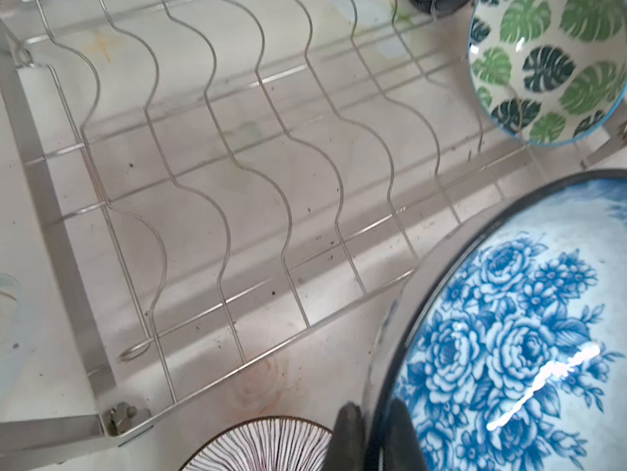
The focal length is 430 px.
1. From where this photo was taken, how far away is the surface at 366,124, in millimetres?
338 millimetres
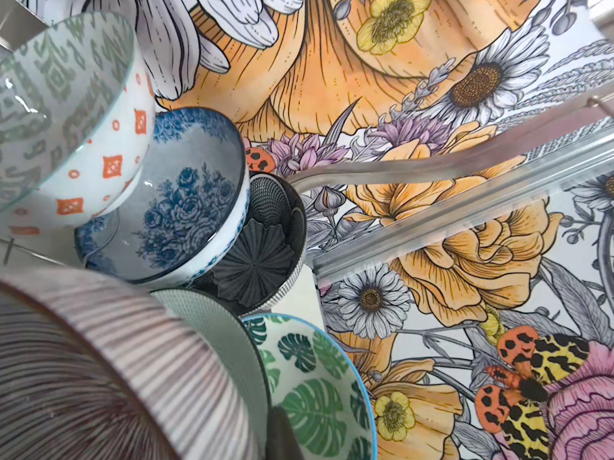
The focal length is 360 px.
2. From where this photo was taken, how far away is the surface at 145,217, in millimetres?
242 millimetres
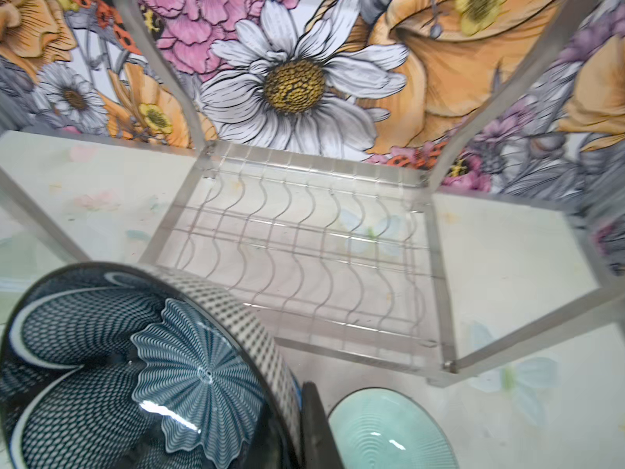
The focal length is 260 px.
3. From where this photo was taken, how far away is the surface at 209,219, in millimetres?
381 millimetres
